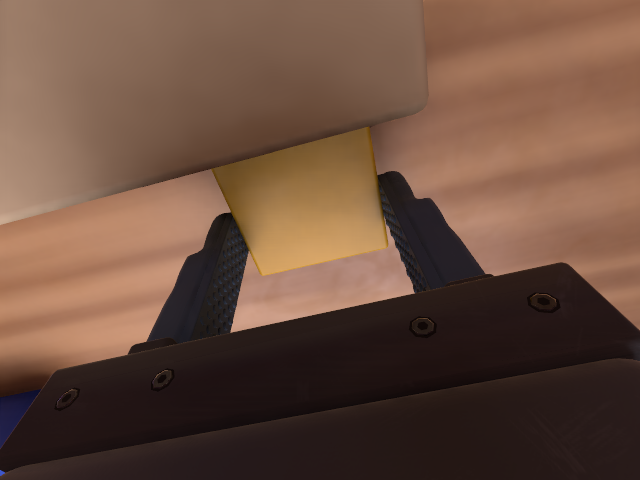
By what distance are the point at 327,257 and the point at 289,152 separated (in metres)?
0.054

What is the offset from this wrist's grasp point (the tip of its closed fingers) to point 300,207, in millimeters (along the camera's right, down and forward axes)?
(-4, -1, -10)

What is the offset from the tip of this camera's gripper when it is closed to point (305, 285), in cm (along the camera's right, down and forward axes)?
(-0.5, 4.3, 6.4)

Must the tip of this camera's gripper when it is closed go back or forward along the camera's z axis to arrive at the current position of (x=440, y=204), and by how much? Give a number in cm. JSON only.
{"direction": "forward", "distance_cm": 3.4}

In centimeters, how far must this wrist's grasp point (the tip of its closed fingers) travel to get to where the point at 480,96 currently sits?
9.7

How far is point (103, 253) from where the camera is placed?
0.195m

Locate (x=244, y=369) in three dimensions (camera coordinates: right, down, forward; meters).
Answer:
(-0.014, 0.024, 0.061)

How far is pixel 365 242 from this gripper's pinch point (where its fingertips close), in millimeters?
30

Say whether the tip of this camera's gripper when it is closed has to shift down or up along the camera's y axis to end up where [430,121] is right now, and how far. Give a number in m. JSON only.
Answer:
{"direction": "up", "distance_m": 0.045}

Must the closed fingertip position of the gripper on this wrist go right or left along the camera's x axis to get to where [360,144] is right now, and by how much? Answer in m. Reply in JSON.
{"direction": "right", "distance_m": 0.021}

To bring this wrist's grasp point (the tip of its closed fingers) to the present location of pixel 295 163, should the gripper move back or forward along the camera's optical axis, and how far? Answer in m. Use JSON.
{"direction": "back", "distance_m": 0.021}

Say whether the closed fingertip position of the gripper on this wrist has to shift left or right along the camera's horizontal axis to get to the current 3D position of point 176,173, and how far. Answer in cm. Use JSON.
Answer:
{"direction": "left", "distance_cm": 3.2}

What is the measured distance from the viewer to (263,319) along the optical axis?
0.232 meters

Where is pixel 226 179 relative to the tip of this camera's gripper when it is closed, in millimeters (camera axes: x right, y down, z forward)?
(-33, -11, -19)

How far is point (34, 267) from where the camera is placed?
0.650 feet

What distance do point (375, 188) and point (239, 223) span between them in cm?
6.1

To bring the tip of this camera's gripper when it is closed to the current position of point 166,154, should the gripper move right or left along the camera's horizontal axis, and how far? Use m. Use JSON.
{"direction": "left", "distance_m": 0.033}

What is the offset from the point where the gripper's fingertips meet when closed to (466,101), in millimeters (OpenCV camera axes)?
(74, -53, 4)

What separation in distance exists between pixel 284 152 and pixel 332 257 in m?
0.056

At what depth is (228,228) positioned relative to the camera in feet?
0.450
